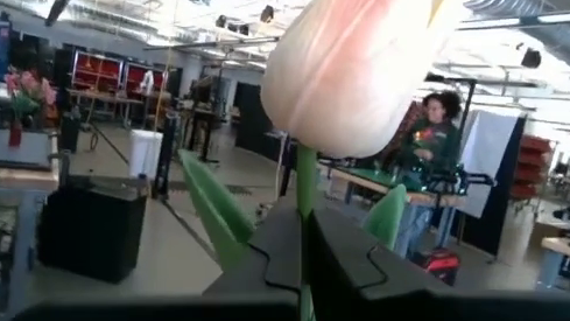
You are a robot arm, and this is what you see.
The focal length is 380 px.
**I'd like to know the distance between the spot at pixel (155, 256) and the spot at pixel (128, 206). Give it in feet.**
Just about 2.3 feet.

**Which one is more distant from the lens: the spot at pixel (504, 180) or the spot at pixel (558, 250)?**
The spot at pixel (504, 180) is the farther one.

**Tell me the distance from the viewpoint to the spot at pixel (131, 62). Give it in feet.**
Close to 17.4 feet.

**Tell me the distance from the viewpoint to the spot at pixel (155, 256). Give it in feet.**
Approximately 9.2 feet.

